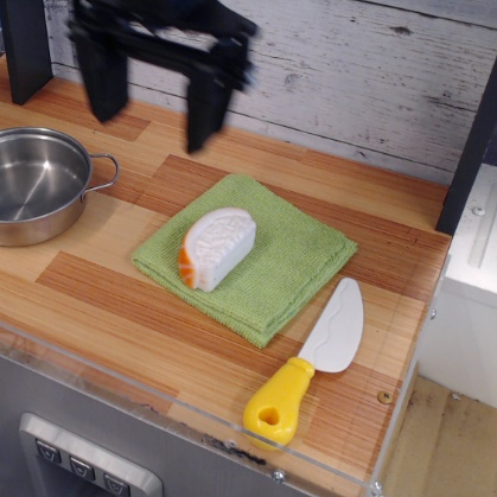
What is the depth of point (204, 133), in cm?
34.9
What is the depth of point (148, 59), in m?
0.351
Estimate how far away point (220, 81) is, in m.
0.330
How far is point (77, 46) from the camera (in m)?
0.358
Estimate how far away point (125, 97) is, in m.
0.395
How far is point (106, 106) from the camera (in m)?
0.381
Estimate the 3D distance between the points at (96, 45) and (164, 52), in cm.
3.5
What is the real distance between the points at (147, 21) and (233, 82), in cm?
4.8
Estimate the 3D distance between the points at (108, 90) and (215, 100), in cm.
6.9
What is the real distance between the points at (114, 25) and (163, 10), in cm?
4.6
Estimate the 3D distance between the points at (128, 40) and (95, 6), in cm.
2.8
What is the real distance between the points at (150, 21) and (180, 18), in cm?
1.4
